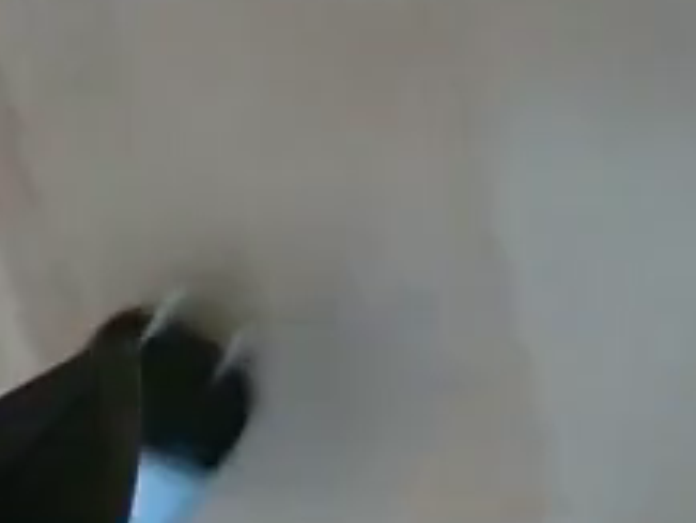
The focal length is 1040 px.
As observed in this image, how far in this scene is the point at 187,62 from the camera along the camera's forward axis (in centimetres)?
16.6

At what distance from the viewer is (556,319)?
17.6 cm

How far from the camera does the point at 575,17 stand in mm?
156

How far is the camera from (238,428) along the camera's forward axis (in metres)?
0.18

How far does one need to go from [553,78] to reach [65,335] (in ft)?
0.32

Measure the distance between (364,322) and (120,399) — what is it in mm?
84

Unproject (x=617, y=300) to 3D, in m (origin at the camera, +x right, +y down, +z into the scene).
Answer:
(0.045, 0.006, 0.173)

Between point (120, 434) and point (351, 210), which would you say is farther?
point (351, 210)

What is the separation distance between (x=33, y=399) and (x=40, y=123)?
0.300 ft

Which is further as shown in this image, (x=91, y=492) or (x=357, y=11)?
(x=357, y=11)

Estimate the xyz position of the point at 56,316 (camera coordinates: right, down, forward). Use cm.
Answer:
(-5.2, 1.0, 18.6)

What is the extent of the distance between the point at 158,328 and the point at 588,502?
0.08 m

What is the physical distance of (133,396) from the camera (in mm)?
104

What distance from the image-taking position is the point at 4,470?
0.08m

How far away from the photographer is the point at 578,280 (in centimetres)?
17.2

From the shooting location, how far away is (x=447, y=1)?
0.16 m

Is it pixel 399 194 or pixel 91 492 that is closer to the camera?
pixel 91 492

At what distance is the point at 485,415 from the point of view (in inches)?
7.25

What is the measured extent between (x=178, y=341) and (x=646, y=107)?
0.282 ft

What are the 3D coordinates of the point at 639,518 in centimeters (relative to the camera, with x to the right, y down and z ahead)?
(5.3, 4.6, 18.9)

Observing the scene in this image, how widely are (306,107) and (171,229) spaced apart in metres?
0.03
